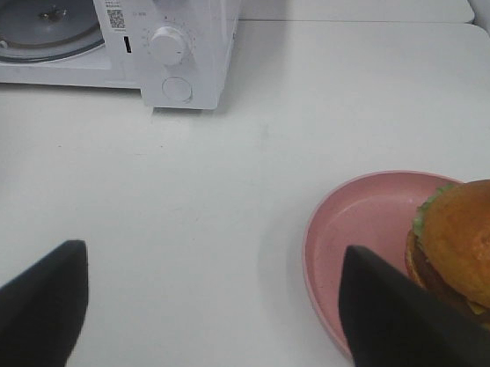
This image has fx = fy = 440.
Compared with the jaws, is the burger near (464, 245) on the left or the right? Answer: Right
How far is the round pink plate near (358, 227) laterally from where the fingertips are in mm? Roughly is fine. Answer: 136 mm to the right
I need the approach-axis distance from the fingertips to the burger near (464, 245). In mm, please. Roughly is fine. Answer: Approx. 151 mm
